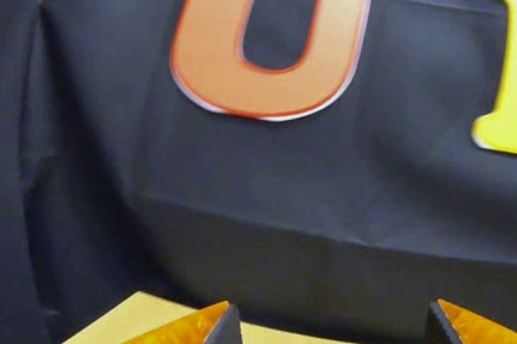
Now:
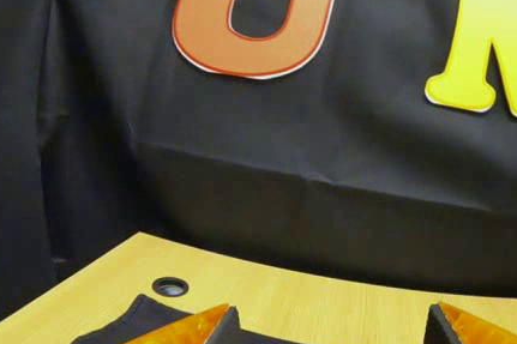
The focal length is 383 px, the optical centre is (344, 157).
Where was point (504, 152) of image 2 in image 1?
out of view
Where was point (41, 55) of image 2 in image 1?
[26, 86]
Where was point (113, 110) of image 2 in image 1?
[104, 153]
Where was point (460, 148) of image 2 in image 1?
[513, 198]
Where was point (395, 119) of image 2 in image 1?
[439, 167]
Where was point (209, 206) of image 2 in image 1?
[218, 269]
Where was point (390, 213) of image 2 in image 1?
[434, 277]
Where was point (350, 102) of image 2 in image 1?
[387, 147]
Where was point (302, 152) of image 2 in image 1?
[330, 208]
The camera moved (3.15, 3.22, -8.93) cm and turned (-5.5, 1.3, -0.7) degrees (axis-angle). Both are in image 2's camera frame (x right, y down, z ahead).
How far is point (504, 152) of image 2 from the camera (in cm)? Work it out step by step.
In image 1: out of view, so can't triangulate
Estimated depth ≈ 53.0 cm
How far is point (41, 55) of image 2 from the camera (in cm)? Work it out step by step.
In image 1: (26, 86)
Lens distortion: too large to triangulate
Estimated depth ≈ 51.2 cm
